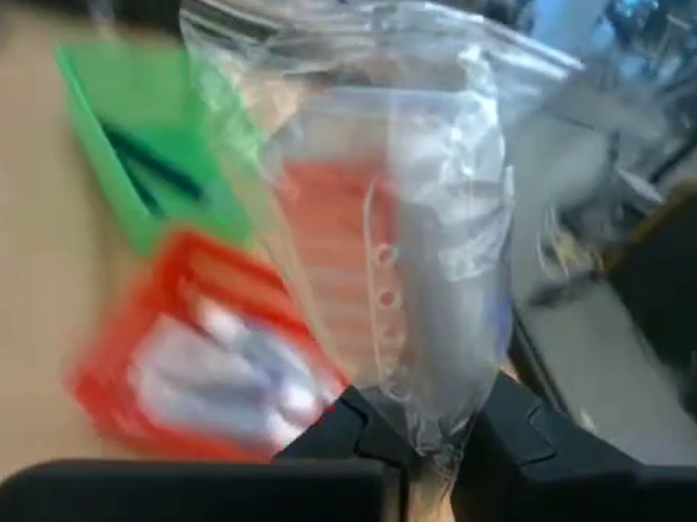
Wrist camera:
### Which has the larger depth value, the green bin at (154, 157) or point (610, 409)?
point (610, 409)

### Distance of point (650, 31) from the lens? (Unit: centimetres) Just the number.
324.9

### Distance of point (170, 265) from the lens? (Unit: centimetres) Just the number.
28.8

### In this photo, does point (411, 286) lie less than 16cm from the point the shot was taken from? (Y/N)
Y

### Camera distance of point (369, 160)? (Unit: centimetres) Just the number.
8.3

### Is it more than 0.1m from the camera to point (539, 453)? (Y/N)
N

